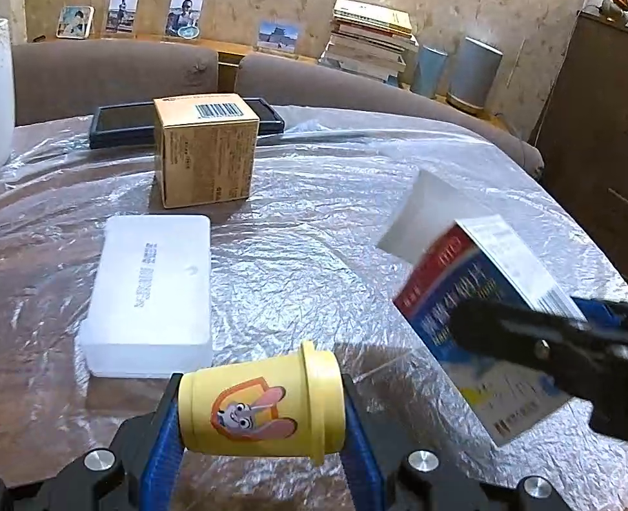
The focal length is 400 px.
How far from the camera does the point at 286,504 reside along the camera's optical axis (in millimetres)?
125

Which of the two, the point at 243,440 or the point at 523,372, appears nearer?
the point at 243,440

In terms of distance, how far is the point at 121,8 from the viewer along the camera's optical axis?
43.30 inches

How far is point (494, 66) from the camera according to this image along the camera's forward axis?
1.09 metres

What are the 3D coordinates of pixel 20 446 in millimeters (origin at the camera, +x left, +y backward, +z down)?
(112, -110, 73)

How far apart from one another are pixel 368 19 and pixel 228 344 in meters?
1.15

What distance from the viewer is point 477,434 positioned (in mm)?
165

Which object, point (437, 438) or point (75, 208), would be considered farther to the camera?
point (75, 208)

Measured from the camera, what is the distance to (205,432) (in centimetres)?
9.3

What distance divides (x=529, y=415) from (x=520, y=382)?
0.01m

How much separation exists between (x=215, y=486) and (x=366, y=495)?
0.07 metres

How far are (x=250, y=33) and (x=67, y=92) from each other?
0.64 m

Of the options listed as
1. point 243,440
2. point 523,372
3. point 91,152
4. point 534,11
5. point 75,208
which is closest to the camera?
point 243,440

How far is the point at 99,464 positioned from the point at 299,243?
0.584 feet

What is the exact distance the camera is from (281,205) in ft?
0.85

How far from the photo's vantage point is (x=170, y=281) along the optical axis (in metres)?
0.16

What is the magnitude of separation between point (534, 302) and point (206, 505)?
135 mm

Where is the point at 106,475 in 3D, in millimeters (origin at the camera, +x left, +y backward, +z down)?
(41, -64, 44)

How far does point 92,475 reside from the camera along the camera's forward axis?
6.3cm

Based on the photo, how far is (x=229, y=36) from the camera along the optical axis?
1.20 meters

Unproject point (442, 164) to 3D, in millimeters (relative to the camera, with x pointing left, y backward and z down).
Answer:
(-127, -371, -90)

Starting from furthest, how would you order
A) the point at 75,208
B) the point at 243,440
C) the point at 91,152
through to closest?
the point at 91,152 → the point at 75,208 → the point at 243,440
